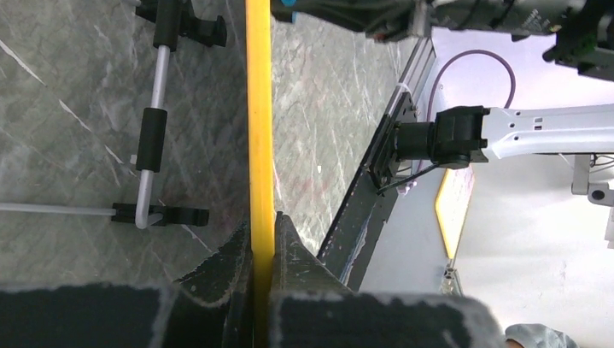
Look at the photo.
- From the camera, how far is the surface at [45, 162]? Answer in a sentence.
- The distance from the camera to the surface at [45, 162] is 21.8 centimeters.
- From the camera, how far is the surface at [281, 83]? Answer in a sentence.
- The distance from the camera to the surface at [281, 83] is 40.1 centimeters.
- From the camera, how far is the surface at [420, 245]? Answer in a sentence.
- The distance from the camera to the surface at [420, 245] is 77.7 centimeters.
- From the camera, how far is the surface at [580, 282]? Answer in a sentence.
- The distance from the camera to the surface at [580, 282] is 127.1 centimeters.
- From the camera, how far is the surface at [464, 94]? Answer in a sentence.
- The distance from the camera to the surface at [464, 94] is 84.8 centimeters.
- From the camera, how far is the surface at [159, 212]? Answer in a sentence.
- The distance from the camera to the surface at [159, 212] is 24.5 centimeters.
